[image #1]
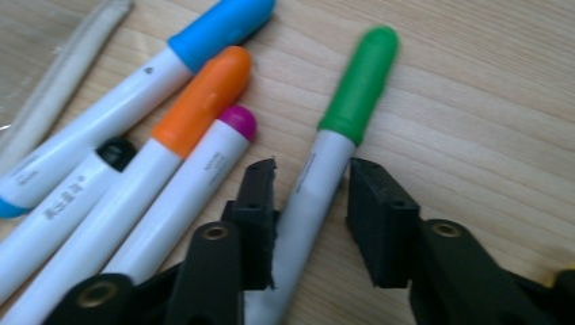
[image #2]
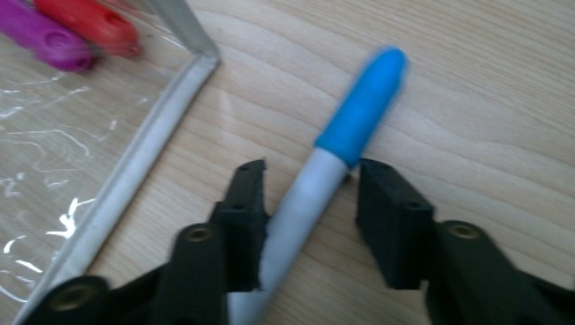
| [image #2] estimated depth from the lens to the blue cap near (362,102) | 0.107 m |
